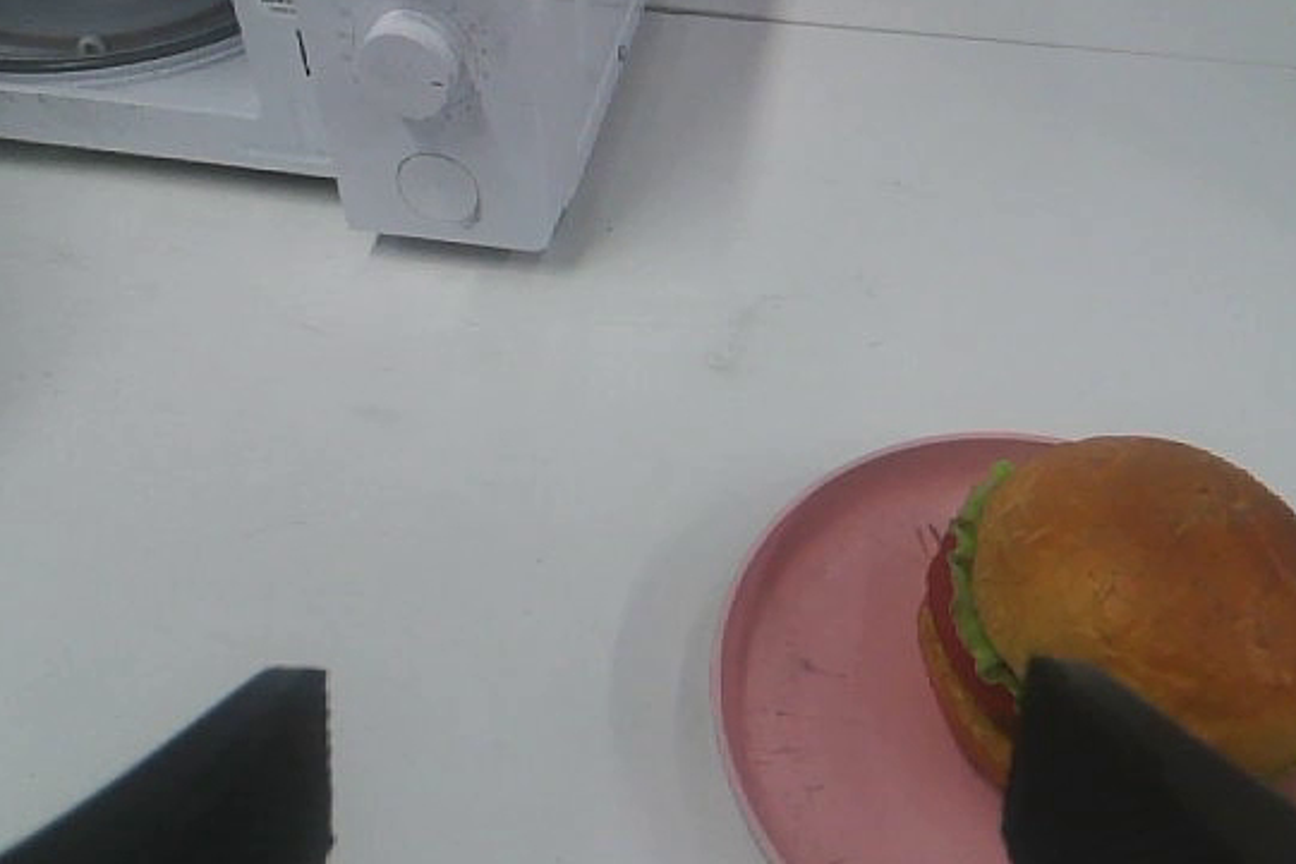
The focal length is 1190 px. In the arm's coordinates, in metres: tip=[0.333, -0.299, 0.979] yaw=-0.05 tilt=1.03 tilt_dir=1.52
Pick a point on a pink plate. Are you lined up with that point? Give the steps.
Pink plate: at (842, 702)
Spot straight below the gripper: below the image
Offset right in the image ~ 0.066 m
Offset up in the image ~ 0.124 m
Image right, in the arm's axes = (cos(yaw), sin(yaw)) = (cos(-0.05), sin(-0.05)) = (0.999, -0.050)
Image up, in the arm's axes = (-sin(yaw), cos(yaw)) = (0.050, 0.999)
Move = offset right * image right + offset up * image up = 0.066 * (0.999, -0.050) + 0.124 * (0.050, 0.999) = (0.072, 0.121) m
Target = tip + move = (0.333, -0.299) + (0.072, 0.121) = (0.405, -0.178) m
Length of the move = sqrt(0.072**2 + 0.121**2) = 0.141 m
Lined up (within 0.02 m)? 0.141 >= 0.02, so no
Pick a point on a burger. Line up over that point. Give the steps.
Burger: at (1139, 606)
Spot straight below the gripper: below the image
Offset right in the image ~ 0.128 m
Offset up in the image ~ 0.109 m
Image right, in the arm's axes = (cos(yaw), sin(yaw)) = (cos(-0.05), sin(-0.05)) = (0.999, -0.050)
Image up, in the arm's axes = (-sin(yaw), cos(yaw)) = (0.050, 0.999)
Move = offset right * image right + offset up * image up = 0.128 * (0.999, -0.050) + 0.109 * (0.050, 0.999) = (0.133, 0.102) m
Target = tip + move = (0.333, -0.299) + (0.133, 0.102) = (0.466, -0.197) m
Length of the move = sqrt(0.133**2 + 0.102**2) = 0.168 m
Already lined up (within 0.02 m)? 0.168 >= 0.02, so no
